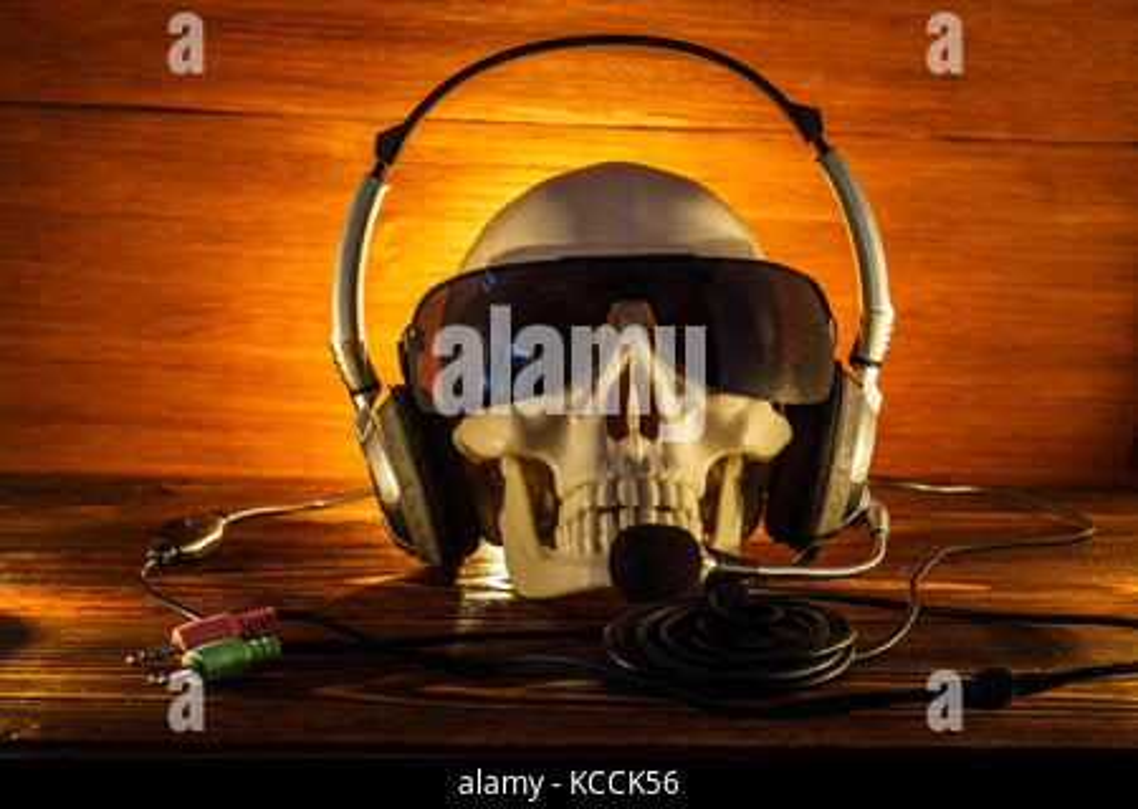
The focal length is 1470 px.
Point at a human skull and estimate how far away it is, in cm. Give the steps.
Position in the image: (625, 443)
Edge pixels: (605, 585), (630, 165)
Size in pixels = √((630 − 605)² + (585 − 165)²) = 421 px
Actual size ≈ 14.1 cm
Distance = focal length × actual size / size in pixels = 1470 × 14.1 / 421 = 49.2 cm
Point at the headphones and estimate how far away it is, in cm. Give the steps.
Position in the image: (423, 436)
Edge pixels: (342, 370), (883, 355)
Size in pixels = √((883 − 342)² + (370 − 355)²) = 541 px
Actual size ≈ 18.6 cm
Distance = focal length × actual size / size in pixels = 1470 × 18.6 / 541 = 50.5 cm
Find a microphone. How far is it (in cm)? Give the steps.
Position in the image: (699, 562)
Edge pixels: (610, 567), (883, 547)
Size in pixels = √((883 − 610)² + (567 − 547)²) = 274 px
Actual size ≈ 8.2 cm
Distance = focal length × actual size / size in pixels = 1470 × 8.2 / 274 = 44.0 cm
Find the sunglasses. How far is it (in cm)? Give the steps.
Position in the image: (582, 291)
Edge pixels: (405, 332), (830, 322)
Size in pixels = √((830 − 405)² + (332 − 322)²) = 425 px
Actual size ≈ 14.4 cm
Distance = focal length × actual size / size in pixels = 1470 × 14.4 / 425 = 49.8 cm
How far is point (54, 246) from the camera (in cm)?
63.9
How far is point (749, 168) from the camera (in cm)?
63.9
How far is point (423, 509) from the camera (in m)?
0.496
